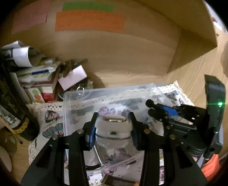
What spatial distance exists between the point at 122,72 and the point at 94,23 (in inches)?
8.17

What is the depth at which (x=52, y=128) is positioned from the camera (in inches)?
6.13

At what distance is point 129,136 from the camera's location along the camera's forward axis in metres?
0.083

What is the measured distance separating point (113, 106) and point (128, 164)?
0.168 metres

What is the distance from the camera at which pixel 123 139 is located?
8.0cm

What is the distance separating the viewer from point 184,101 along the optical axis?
32.7cm

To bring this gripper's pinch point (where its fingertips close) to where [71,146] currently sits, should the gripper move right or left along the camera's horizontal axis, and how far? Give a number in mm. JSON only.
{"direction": "left", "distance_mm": 34}

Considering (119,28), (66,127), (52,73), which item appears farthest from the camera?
(119,28)

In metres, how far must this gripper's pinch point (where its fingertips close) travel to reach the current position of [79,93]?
0.098

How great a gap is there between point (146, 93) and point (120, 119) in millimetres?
266

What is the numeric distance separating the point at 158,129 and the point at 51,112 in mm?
295

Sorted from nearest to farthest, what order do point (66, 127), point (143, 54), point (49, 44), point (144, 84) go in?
point (66, 127) < point (49, 44) < point (143, 54) < point (144, 84)

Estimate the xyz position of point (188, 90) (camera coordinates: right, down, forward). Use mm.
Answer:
(356, -11, 309)

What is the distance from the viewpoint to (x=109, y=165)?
0.132m

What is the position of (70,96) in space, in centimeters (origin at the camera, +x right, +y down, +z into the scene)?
(-9.6, 0.8, 17.6)

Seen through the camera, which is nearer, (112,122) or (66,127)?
(112,122)

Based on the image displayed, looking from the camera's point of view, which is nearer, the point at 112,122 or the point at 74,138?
the point at 74,138

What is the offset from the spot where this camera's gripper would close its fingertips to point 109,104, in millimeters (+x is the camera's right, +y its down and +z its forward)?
(-13, 0, 133)

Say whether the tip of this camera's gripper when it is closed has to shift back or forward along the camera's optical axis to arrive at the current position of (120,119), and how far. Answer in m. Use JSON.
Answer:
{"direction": "back", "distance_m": 0.035}

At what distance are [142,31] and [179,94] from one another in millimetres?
339

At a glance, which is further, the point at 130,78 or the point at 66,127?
the point at 130,78

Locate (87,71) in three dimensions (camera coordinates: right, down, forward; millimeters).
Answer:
(-89, -70, 279)

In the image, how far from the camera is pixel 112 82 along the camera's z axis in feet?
1.131

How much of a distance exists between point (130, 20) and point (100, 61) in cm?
17.2

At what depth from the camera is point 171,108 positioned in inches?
6.15

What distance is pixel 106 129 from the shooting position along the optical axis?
0.082 metres

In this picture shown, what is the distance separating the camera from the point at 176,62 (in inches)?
13.81
